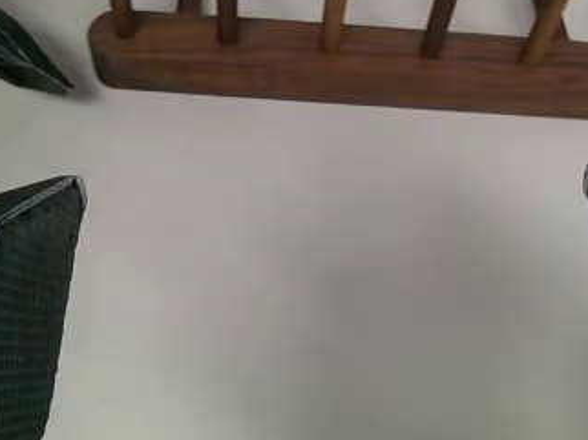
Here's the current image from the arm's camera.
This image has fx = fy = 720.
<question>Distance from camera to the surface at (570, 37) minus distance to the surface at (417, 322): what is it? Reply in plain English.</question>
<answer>In this image, the surface at (570, 37) is behind the surface at (417, 322) by roughly 0.066 m.</answer>
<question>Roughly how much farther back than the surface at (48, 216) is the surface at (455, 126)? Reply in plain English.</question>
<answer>From the camera, the surface at (455, 126) is more distant than the surface at (48, 216) by 0.177 m.</answer>
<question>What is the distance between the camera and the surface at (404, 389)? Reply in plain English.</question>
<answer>The surface at (404, 389) appears at a camera distance of 0.213 m.</answer>
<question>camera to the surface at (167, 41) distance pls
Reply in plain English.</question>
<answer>The surface at (167, 41) appears at a camera distance of 0.252 m.</answer>
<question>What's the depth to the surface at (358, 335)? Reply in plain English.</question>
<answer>The surface at (358, 335) is at a depth of 0.220 m.</answer>
